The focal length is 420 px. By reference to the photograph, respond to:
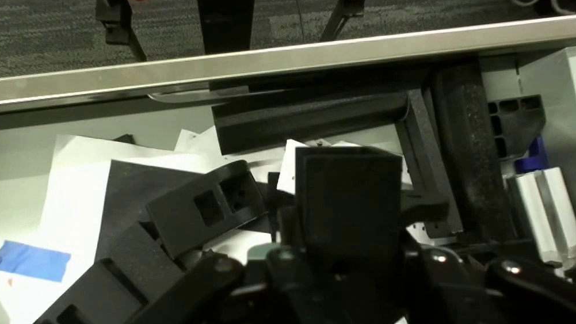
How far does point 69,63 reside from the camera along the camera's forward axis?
1036mm

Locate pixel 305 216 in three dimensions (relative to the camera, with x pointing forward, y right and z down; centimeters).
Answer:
(14.5, 0.6, 1.9)

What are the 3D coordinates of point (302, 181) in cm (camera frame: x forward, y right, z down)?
(14.8, 0.5, 0.7)

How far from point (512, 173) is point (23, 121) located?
40.9 centimetres

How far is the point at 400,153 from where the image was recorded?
14.40 inches

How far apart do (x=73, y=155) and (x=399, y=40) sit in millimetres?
263

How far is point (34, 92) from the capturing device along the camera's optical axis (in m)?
0.266

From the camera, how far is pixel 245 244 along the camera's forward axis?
34.0 centimetres

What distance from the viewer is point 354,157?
14.6 centimetres

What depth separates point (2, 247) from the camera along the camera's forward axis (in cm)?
31.7

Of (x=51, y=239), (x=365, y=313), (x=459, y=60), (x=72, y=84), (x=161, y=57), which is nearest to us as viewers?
(x=365, y=313)

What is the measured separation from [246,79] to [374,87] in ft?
0.330

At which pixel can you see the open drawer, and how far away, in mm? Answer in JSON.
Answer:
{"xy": [259, 68], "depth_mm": 289}

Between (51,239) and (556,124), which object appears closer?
(51,239)

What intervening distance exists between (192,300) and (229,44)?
0.657m

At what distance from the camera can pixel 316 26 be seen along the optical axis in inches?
44.32

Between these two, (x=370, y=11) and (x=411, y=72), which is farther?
(x=370, y=11)

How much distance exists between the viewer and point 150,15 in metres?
1.079
